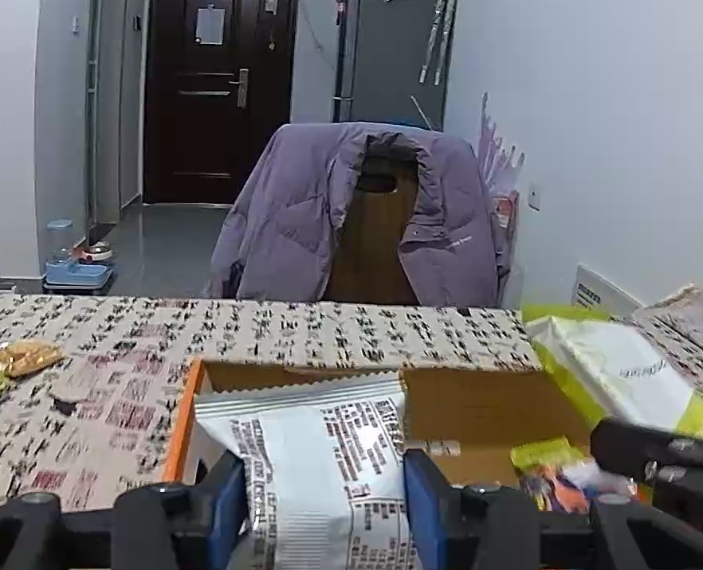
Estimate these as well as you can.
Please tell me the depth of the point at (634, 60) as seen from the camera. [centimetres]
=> 134.5 centimetres.
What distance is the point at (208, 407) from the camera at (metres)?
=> 0.146 metres.
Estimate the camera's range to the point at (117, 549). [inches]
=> 2.9 inches.
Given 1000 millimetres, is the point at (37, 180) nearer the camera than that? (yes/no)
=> No.
